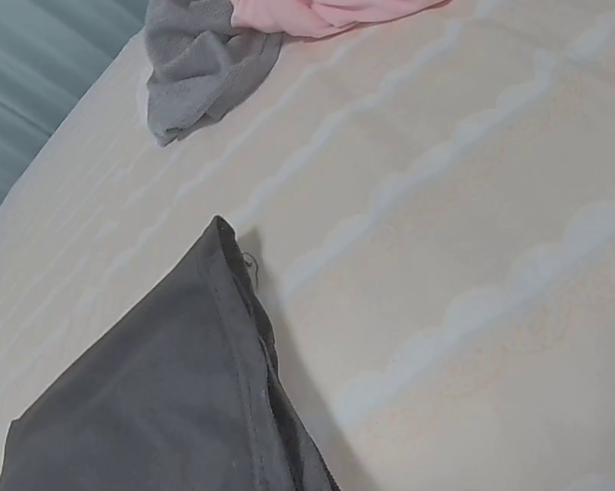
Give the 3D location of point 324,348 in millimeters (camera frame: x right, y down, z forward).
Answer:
(9, 45, 177)

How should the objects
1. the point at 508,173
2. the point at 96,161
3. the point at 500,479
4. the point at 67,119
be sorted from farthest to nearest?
the point at 67,119
the point at 96,161
the point at 508,173
the point at 500,479

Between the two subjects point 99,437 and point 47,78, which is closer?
point 99,437

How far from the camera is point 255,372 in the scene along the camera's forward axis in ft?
0.551

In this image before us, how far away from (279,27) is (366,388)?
12.00 inches

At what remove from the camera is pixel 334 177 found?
0.235 meters

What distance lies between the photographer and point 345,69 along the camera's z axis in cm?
29.1

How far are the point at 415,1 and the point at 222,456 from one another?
30.9 cm

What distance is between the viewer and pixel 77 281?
373 millimetres

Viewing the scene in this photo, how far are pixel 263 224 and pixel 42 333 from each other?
31.1 centimetres

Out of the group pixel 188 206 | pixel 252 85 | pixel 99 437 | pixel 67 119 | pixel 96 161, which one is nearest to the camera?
pixel 99 437

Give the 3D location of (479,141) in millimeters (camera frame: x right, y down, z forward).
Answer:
(82, -51, 194)

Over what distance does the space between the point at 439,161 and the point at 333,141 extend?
2.93 inches

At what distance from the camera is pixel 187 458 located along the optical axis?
161 mm

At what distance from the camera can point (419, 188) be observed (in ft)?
0.651

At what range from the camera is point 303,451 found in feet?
0.467

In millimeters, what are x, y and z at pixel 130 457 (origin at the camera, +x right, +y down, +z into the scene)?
(-91, 113, 177)

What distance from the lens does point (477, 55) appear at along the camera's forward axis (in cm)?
22.6

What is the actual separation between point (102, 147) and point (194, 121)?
31.7 cm

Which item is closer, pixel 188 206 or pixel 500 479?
pixel 500 479

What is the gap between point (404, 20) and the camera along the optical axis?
0.284 metres

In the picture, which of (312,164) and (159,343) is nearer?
(159,343)

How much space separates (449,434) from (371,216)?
0.109 meters
